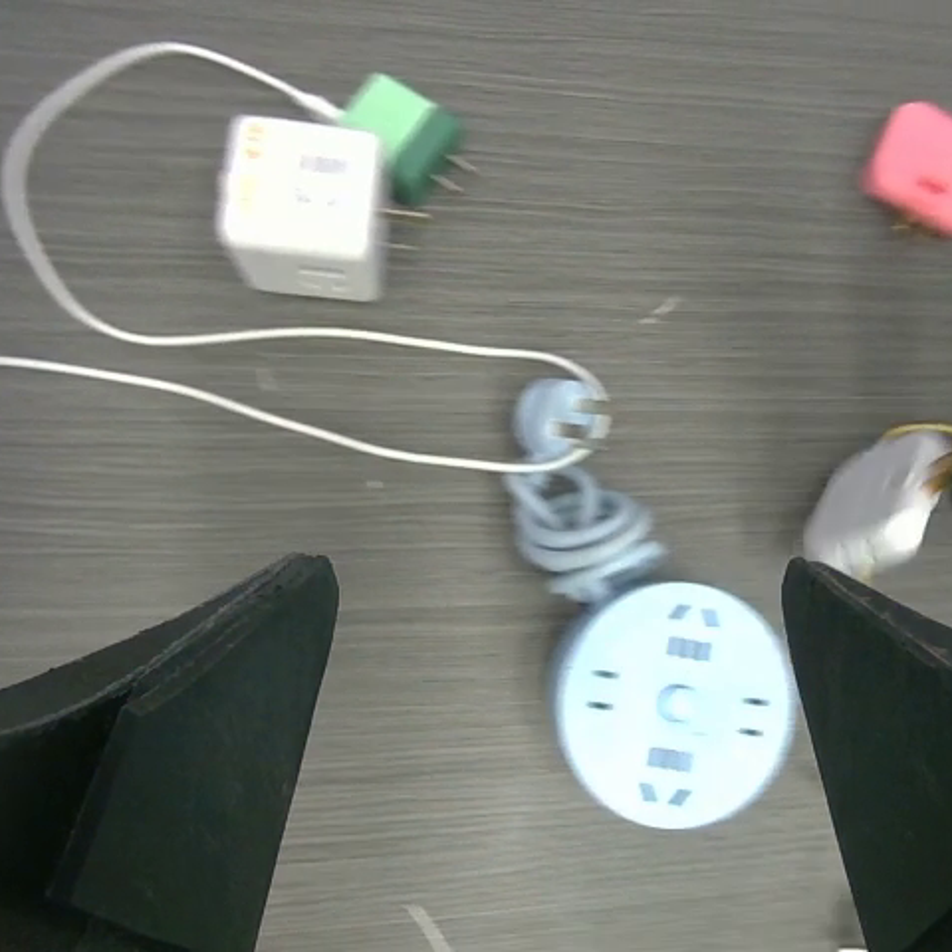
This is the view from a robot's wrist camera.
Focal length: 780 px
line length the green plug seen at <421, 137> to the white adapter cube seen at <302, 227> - 3.2 inches.
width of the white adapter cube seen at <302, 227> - 2.5 inches.
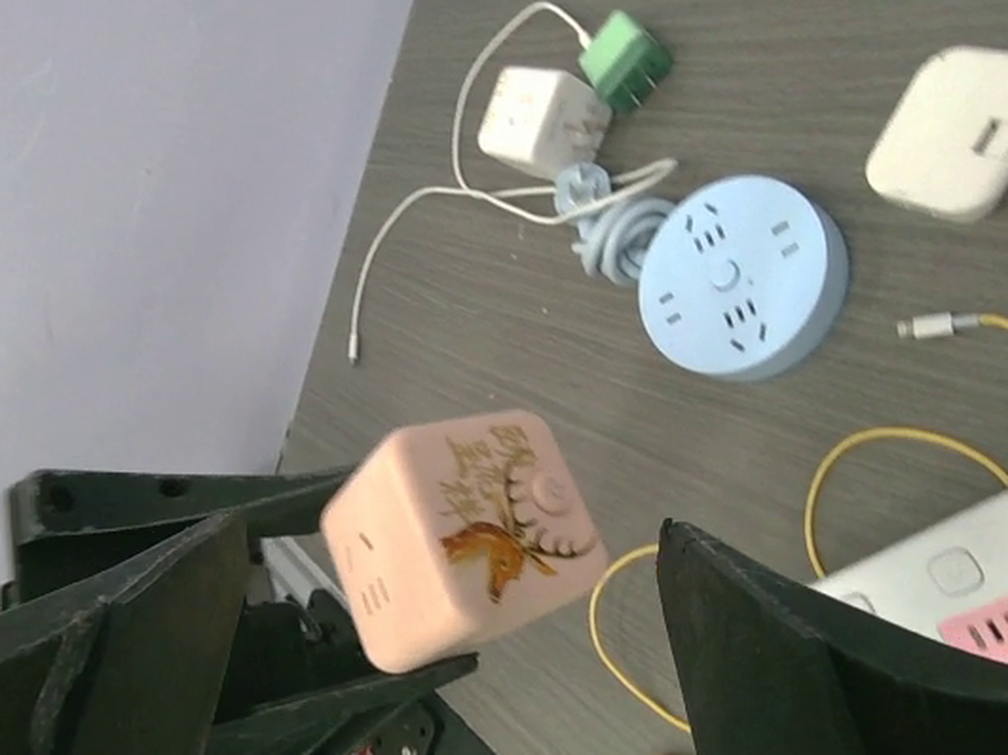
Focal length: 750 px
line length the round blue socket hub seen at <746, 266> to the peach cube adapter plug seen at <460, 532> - 9.9 inches.
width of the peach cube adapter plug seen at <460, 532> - 2.9 inches.
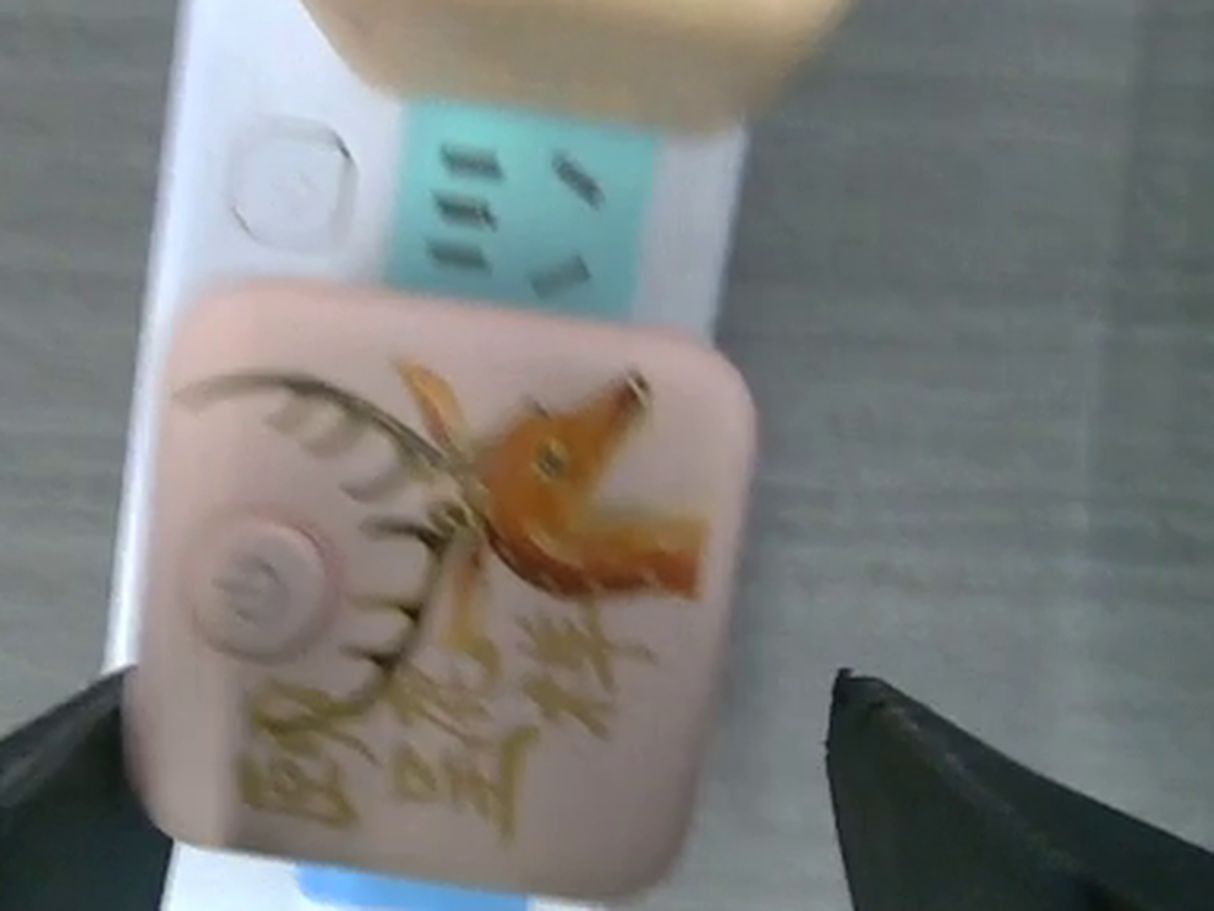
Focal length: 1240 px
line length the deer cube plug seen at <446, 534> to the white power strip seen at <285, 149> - 3.1 inches.
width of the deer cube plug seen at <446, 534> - 2.1 inches.
